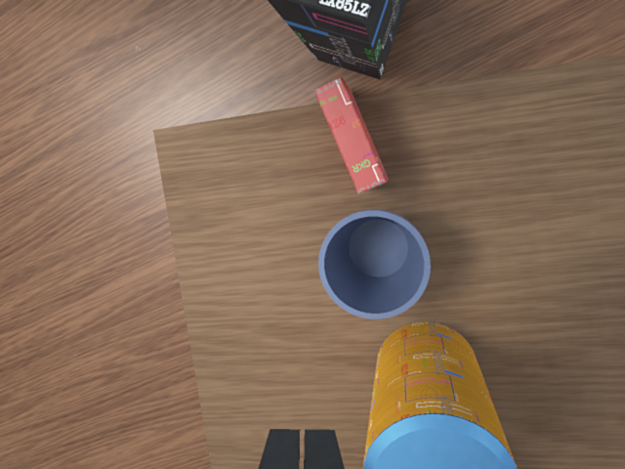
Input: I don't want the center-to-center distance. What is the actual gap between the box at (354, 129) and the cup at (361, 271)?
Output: around 0.4 inches
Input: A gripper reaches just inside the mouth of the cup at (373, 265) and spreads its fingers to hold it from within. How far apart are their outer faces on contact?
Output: around 2.2 inches
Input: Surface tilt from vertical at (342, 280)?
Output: around 8 deg
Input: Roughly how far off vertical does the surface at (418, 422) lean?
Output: around 45 deg
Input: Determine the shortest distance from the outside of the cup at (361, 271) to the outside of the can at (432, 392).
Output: around 0.9 inches
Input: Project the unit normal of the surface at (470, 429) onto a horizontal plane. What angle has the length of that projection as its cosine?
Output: around 45 deg
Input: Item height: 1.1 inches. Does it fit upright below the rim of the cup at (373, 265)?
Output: yes
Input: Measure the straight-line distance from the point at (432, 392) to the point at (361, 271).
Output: around 4.3 inches
